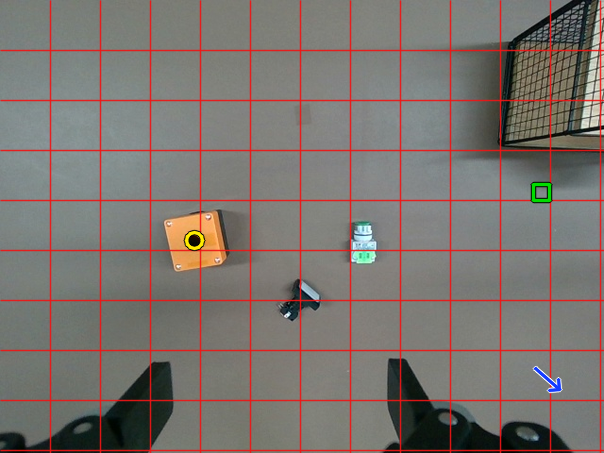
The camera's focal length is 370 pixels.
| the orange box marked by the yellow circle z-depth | 21 inches. |
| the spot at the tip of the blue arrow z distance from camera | 25 inches. |
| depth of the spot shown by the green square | 23 inches. |
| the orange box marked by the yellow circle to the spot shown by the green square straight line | 22 inches. |
